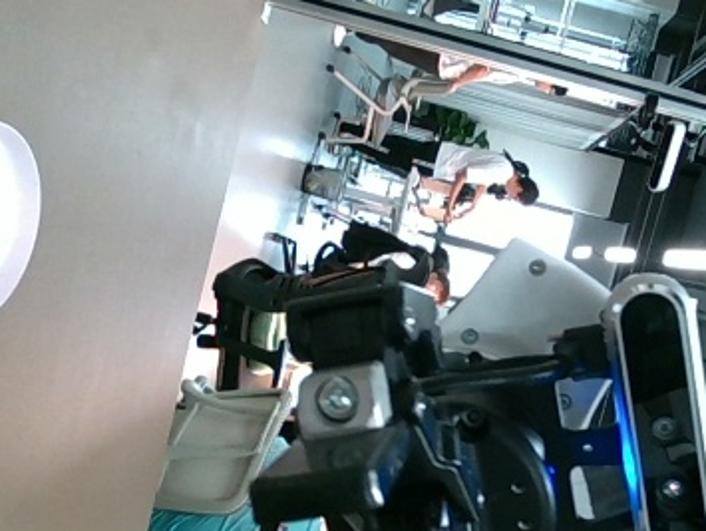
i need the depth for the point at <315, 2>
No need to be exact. 52 inches.
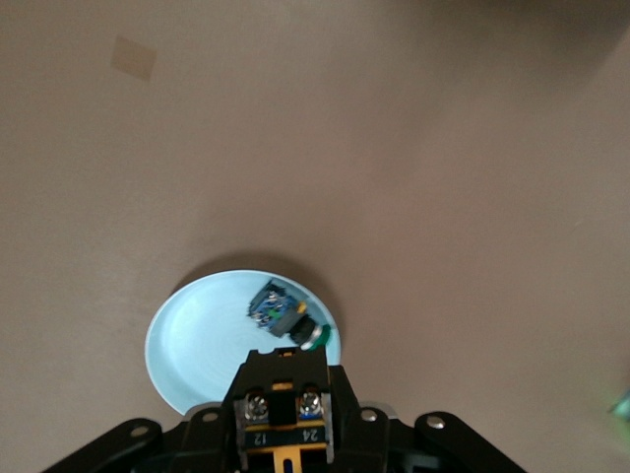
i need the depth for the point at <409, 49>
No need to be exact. 12 inches.
